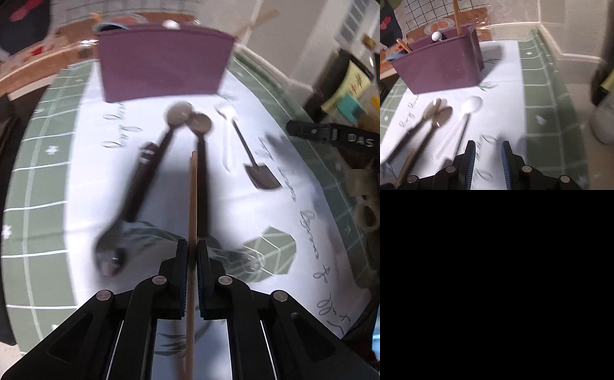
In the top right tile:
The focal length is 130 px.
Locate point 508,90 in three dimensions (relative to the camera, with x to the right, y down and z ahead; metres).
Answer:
(0.020, -0.008, 0.230)

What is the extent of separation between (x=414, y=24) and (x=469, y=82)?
13.35 inches

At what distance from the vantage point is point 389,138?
7.63 inches

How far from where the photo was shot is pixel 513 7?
30.5cm

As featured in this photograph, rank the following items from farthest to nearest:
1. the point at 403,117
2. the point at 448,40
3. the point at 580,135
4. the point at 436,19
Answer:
the point at 436,19, the point at 403,117, the point at 448,40, the point at 580,135

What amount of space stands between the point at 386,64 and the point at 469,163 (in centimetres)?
65.8

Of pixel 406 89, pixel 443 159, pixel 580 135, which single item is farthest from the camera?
pixel 406 89

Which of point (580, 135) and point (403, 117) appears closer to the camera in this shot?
point (580, 135)

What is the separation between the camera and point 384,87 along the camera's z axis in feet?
1.048

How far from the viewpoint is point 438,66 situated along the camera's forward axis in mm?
212

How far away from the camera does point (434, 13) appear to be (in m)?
0.316

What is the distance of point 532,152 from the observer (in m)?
0.150

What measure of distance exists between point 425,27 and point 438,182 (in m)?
0.461

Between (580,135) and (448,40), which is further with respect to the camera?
(448,40)

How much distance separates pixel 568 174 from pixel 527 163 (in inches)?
2.19

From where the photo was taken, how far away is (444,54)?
19.5cm

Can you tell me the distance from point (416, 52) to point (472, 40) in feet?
0.323

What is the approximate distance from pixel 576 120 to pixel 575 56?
0.380 feet

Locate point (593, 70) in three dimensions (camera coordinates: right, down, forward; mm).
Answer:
(184, -54, 193)

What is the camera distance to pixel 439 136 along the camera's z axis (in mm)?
184

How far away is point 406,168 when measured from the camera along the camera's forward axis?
0.482 ft

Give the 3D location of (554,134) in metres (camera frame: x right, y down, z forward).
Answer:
(0.081, 0.052, 0.160)

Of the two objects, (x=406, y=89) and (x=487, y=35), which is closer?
(x=406, y=89)
